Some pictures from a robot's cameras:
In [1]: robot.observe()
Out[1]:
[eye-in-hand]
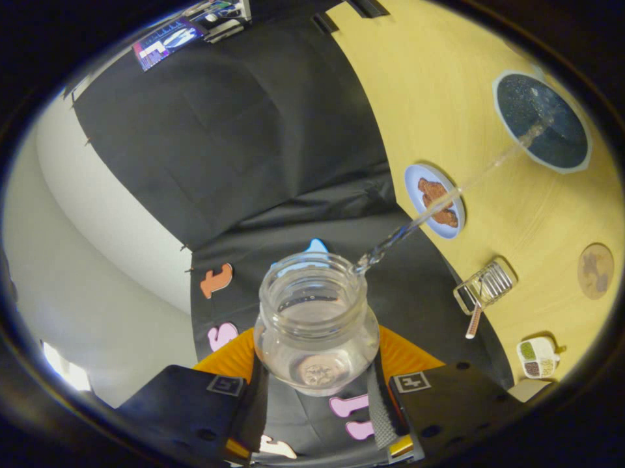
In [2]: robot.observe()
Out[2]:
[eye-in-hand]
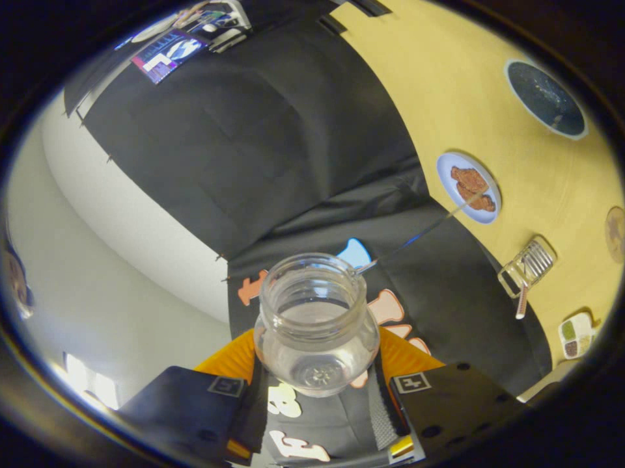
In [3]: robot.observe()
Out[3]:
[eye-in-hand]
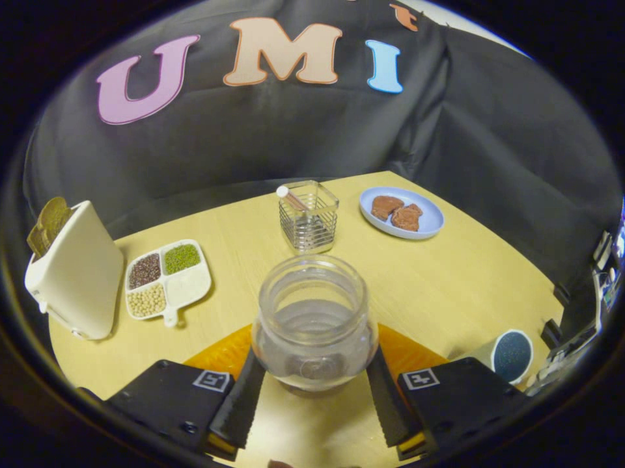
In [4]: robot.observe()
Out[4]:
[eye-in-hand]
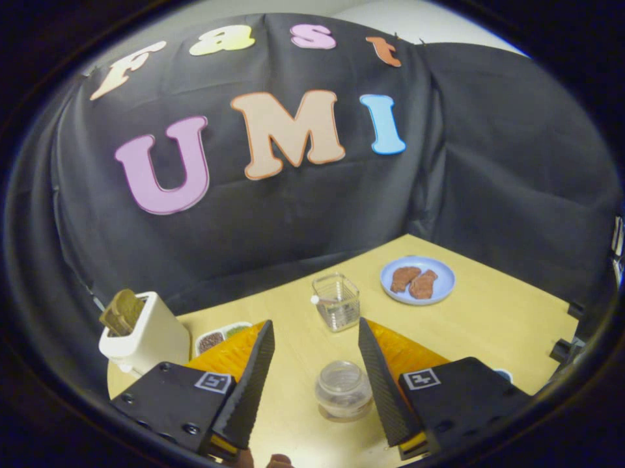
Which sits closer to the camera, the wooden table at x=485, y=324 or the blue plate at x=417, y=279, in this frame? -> the wooden table
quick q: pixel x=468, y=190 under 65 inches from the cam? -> yes
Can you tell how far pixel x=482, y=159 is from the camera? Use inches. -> 30.5 inches
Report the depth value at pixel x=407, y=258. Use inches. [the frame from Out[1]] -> 27.9 inches
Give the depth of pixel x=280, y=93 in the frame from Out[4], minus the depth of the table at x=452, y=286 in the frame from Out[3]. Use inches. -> 8.3 inches
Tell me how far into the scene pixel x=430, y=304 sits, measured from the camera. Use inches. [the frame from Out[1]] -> 22.7 inches
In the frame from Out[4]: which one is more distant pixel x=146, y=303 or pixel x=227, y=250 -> pixel x=227, y=250
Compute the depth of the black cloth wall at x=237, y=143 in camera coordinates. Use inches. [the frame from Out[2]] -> 33.3 inches
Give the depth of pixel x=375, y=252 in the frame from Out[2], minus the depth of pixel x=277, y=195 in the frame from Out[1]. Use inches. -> -15.1 inches
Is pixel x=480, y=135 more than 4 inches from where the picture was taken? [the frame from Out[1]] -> yes
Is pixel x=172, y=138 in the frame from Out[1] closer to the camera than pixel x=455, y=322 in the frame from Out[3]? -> no
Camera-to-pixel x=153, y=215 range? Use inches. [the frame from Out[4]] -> 18.5 inches
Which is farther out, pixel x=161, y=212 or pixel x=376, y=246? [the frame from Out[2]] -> pixel x=161, y=212
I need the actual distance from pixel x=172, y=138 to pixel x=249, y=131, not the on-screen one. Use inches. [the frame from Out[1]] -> 14.3 inches
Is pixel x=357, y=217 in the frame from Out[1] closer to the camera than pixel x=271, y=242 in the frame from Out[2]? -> yes
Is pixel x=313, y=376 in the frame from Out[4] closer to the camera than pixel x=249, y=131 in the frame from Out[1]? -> yes
